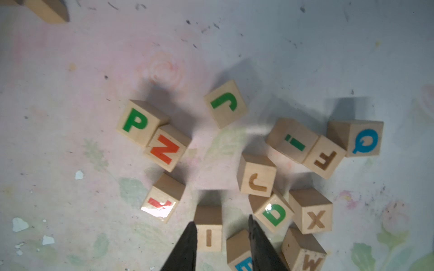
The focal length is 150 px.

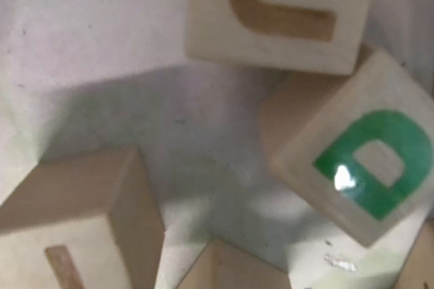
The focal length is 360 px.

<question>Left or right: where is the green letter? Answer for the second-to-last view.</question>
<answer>Left</answer>
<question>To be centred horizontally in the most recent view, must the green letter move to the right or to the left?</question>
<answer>Left</answer>
